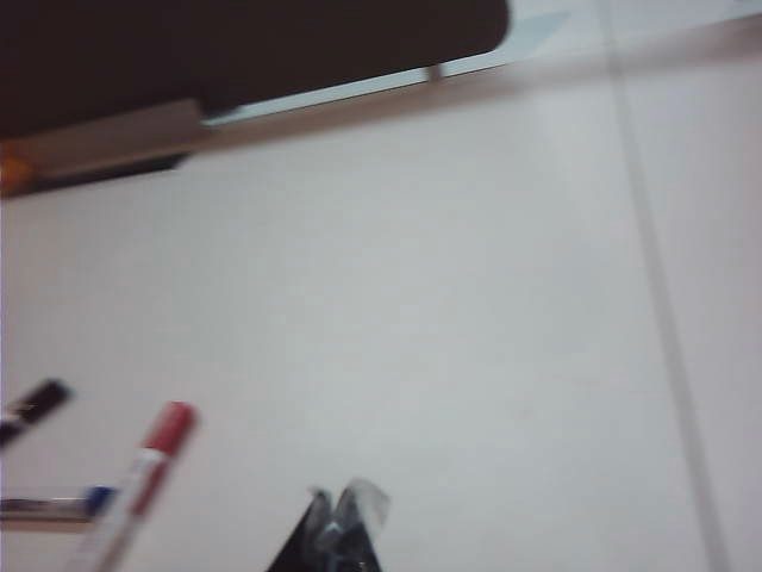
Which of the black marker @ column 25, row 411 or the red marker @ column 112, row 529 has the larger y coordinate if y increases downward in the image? the red marker
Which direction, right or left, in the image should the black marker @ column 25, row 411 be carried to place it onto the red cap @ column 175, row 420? right
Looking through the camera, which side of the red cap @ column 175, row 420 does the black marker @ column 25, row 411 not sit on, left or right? right
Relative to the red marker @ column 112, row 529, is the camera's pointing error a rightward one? yes
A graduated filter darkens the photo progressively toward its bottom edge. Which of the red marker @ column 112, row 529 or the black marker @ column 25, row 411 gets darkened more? the red marker
